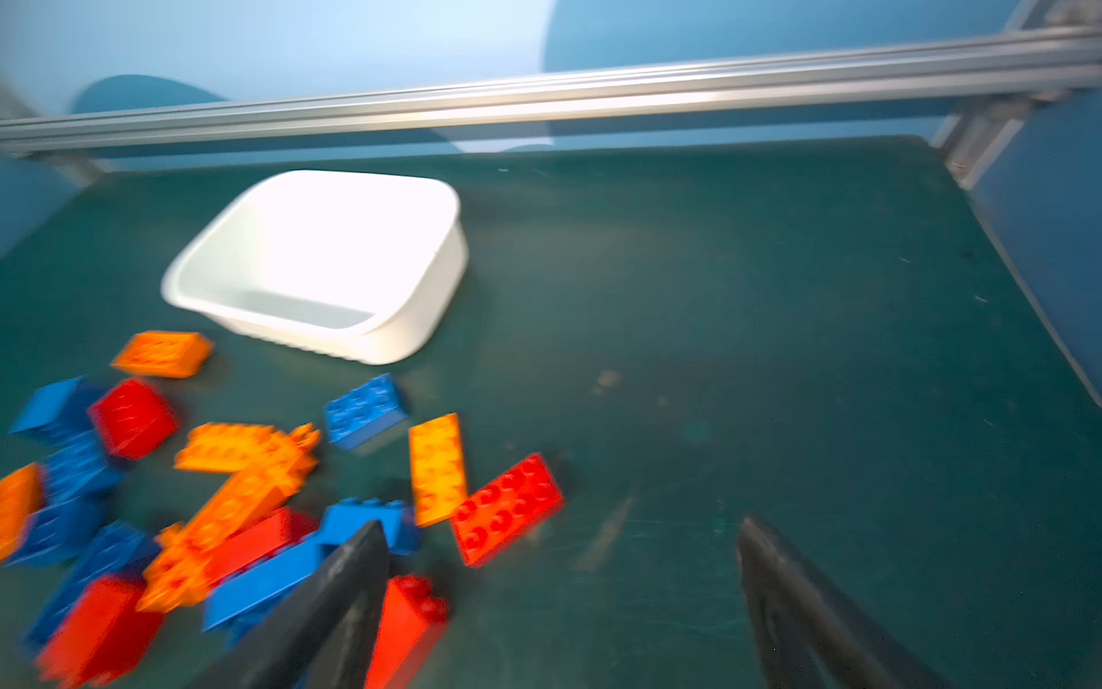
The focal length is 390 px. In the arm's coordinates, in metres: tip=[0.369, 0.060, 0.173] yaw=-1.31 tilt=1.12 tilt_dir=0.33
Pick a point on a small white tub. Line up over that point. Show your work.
Small white tub: at (327, 266)
Where the gripper would land: (589, 587)
Offset right in the picture ~ -0.259 m
Offset up in the picture ~ 0.268 m
Picture right, in the arm's axes = (cos(yaw), sin(yaw)) = (cos(-1.31), sin(-1.31)) = (0.258, -0.966)
Picture up, in the arm's axes = (-sin(yaw), cos(yaw)) = (0.966, 0.258)
Move = offset right * picture right + offset up * picture up = -0.259 * (0.258, -0.966) + 0.268 * (0.966, 0.258) = (0.192, 0.319) m
Goal = tip + move = (0.369, 0.060) + (0.192, 0.319) = (0.561, 0.379) m
Length of the move = sqrt(0.192**2 + 0.319**2) = 0.372 m
Lined up to begin with (within 0.02 m)? 0.372 >= 0.02, so no
